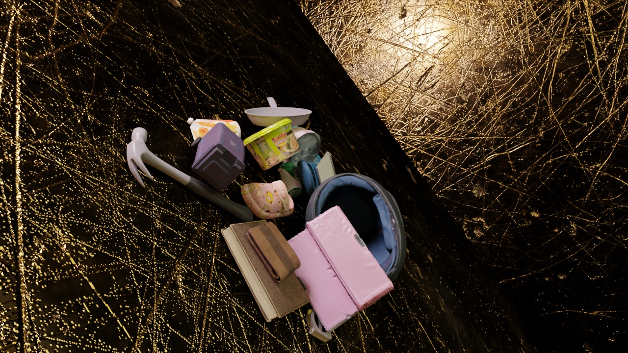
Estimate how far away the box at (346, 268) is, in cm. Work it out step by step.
Edge pixels: (306, 222), (364, 309)
Real span ~ 23.0 cm
Span in the image = sqrt((364 - 306)**2 + (309 - 222)**2) = 105 px
Focal length ~ 450 px
Depth = focal length * real span / span in the image = 450 * 23.0 / 105 = 98.6 cm
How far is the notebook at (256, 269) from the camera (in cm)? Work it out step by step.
Edge pixels: (244, 222), (288, 313)
Real span ~ 21.7 cm
Span in the image = sqrt((288 - 244)**2 + (313 - 222)**2) = 101 px
Depth = focal length * real span / span in the image = 450 * 21.7 / 101 = 96.7 cm
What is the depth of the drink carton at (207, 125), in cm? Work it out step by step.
Edge pixels: (190, 128), (240, 128)
Real span ~ 12.2 cm
Span in the image = 240 - 190 = 50 px
Depth = focal length * real span / span in the image = 450 * 12.2 / 50 = 109.8 cm
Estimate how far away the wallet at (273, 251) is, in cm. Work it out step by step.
Edge pixels: (258, 225), (290, 274)
Real span ~ 12.2 cm
Span in the image = sqrt((290 - 258)**2 + (274 - 225)**2) = 59 px
Depth = focal length * real span / span in the image = 450 * 12.2 / 59 = 93.1 cm
